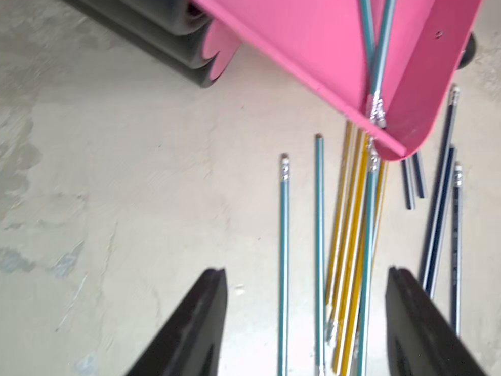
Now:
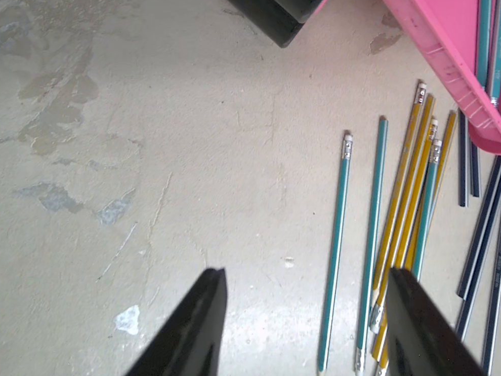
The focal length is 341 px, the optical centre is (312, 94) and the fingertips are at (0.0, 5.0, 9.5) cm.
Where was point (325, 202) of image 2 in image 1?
[270, 226]
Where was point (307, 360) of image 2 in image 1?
out of view
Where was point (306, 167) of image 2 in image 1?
[247, 195]
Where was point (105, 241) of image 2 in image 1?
[59, 294]
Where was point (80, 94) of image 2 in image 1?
[25, 161]
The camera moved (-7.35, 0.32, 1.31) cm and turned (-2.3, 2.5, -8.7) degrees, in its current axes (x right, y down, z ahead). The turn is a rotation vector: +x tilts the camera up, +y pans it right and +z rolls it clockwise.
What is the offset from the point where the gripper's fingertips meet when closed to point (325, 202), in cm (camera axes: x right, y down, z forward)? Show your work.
In image 1: (270, 226)
Lens distortion: small
Without the rotation = (270, 226) rotated by (2.3, -2.5, 8.7) degrees = (237, 203)
Parallax in x = 237 - 325 = -88 px
Pixels from centre = 237 - 312 = -75 px
Depth = (focal length * move right - pixels from centre * move ahead) / parallax = (341 * (-7.35) - (-75) * 1.31) / (-88) = (-2506.35 - (-98.25)) / (-88) = -2408.1 / (-88) = 27.4 cm
Right of the camera ≈ 1.1 cm
Down from the camera ≈ 8.2 cm
From the fingertips = (right, down, depth) - fingertips = (1.1, 8.2, 27.4) - (0.0, 5.0, 9.5) = (1.1, 3.2, 17.9) cm
Between the fingers? no
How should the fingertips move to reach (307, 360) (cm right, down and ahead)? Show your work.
In image 1: out of view, so can't triangulate
Depth by eye ≈ 25.7 cm
Right of the camera ≈ -0.3 cm
Down from the camera ≈ 18.8 cm
From the fingertips = (right, down, depth) - fingertips = (-0.3, 18.8, 25.7) - (0.0, 5.0, 9.5) = (-0.3, 13.8, 16.2) cm
Between the fingers? no
